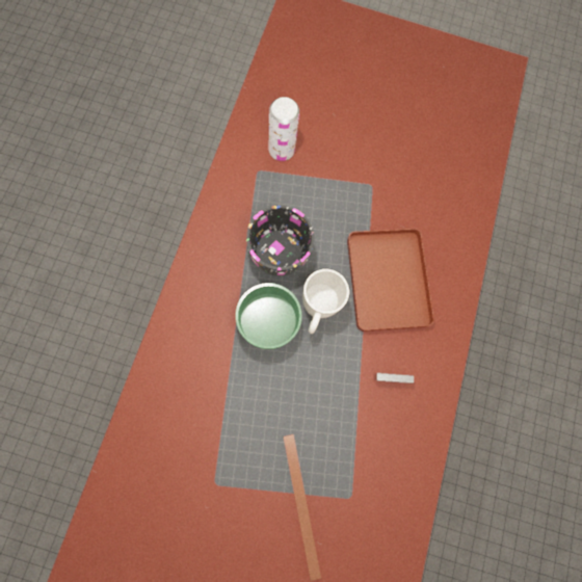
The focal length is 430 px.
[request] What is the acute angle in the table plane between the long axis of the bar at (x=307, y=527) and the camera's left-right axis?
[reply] About 79 degrees.
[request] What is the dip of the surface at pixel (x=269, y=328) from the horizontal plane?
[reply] About 0 degrees.
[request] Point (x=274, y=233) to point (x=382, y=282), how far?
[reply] About 23 cm.
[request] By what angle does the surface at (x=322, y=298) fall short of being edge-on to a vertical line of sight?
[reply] About 90 degrees.
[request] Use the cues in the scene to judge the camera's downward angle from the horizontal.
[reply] About 76 degrees.
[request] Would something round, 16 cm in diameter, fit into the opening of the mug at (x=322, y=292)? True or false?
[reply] False.
